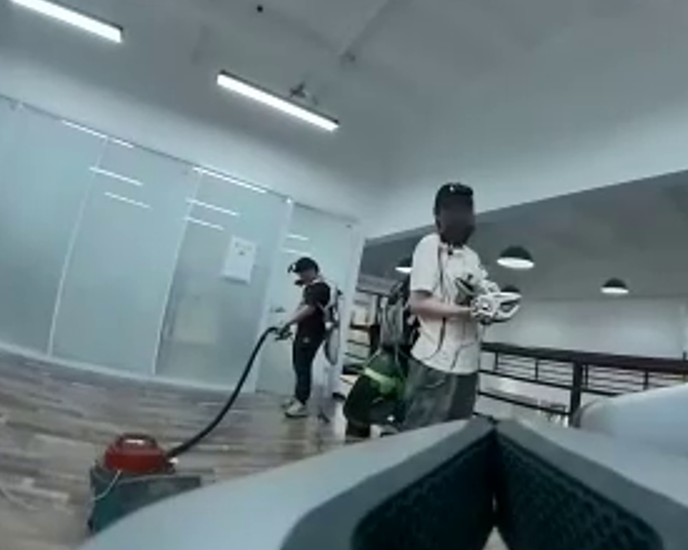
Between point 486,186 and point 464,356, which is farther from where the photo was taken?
point 486,186

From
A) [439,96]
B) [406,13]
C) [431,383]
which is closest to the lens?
[431,383]

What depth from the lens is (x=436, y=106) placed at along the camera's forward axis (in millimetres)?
4378

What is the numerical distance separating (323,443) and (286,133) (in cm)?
374.3

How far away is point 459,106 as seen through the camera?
3943mm

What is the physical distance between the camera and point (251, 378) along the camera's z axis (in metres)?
4.875

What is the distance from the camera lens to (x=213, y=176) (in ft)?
15.346

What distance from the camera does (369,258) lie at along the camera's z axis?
747.4cm

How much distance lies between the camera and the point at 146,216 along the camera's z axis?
4.388 meters

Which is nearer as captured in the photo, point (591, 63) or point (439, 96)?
point (591, 63)

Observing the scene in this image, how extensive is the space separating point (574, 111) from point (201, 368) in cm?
474.5

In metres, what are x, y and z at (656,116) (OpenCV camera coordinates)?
(2.041, -1.085, 1.800)

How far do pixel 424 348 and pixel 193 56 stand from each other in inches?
181.24

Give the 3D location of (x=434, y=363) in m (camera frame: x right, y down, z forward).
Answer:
(0.402, 0.425, 1.747)

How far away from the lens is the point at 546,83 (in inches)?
109.59

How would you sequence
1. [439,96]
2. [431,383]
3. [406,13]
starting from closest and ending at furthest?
[431,383], [406,13], [439,96]

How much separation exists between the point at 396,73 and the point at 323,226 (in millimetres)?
2207

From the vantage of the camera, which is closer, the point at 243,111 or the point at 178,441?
the point at 178,441

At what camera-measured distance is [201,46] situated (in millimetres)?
4239

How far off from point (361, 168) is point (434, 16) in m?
2.589

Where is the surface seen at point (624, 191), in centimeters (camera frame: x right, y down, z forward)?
(191.4, -57.2, 208.5)

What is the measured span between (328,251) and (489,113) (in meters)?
2.789

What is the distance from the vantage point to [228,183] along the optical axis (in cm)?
474.9
